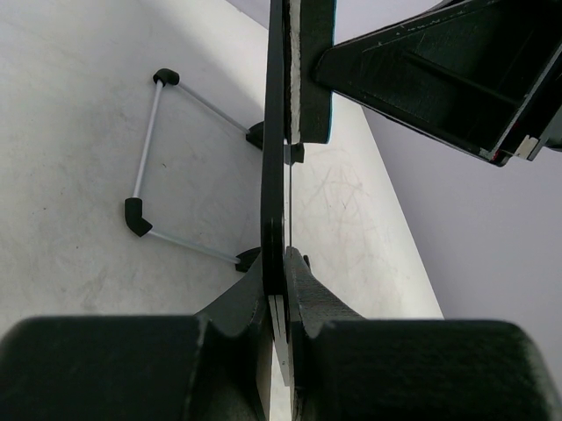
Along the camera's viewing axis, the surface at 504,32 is 4.9 in out.
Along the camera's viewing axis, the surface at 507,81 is 5.1 in out.
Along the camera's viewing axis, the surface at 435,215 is 29.6 in out.
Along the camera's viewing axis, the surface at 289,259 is 4.4 in out.
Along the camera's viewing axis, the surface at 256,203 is 13.5 in out.
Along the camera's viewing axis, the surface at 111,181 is 8.9 in out.
